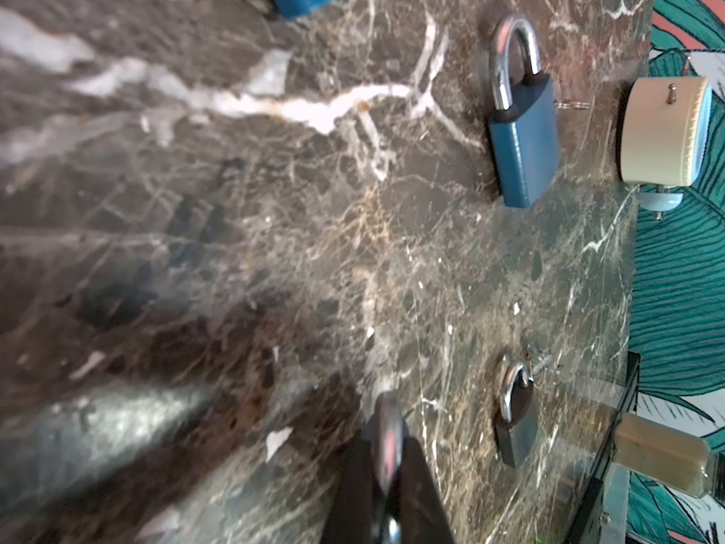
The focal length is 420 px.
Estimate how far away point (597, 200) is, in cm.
32.1
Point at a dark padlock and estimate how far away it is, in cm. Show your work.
Location: (516, 422)
Edges: (516, 362), (516, 466)
Size in pixels = 466 - 362 = 104 px
Actual size ≈ 5.3 cm
Distance = focal length · actual size / size in pixels = 420 · 5.3 / 104 = 21.4 cm
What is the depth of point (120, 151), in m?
0.07
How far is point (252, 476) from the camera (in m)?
0.10
